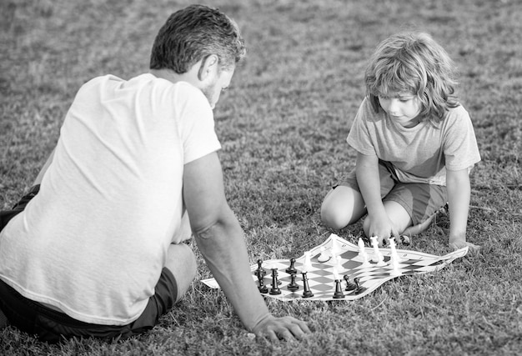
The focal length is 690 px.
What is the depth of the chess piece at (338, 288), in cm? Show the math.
Opposite edges: (338, 279), (338, 299)
True span ~ 10.1 cm
Span in pixels = 299 - 279 = 20 px
Distance from the camera = focal length * true span / span in pixels = 690 * 10.1 / 20 = 348.4 cm
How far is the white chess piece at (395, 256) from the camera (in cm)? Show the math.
Opposite edges: (392, 237), (396, 276)
True span ~ 21.9 cm
Span in pixels = sqrt((396 - 392)**2 + (276 - 237)**2) = 39 px
Distance from the camera = focal length * true span / span in pixels = 690 * 21.9 / 39 = 387.5 cm
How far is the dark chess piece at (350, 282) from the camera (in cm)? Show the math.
Opposite edges: (347, 274), (347, 291)
True span ~ 8.8 cm
Span in pixels = 291 - 274 = 17 px
Distance from the camera = focal length * true span / span in pixels = 690 * 8.8 / 17 = 357.2 cm
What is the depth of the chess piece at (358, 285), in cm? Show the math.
Opposite edges: (357, 277), (357, 294)
True span ~ 9.3 cm
Span in pixels = 294 - 277 = 17 px
Distance from the camera = focal length * true span / span in pixels = 690 * 9.3 / 17 = 377.5 cm
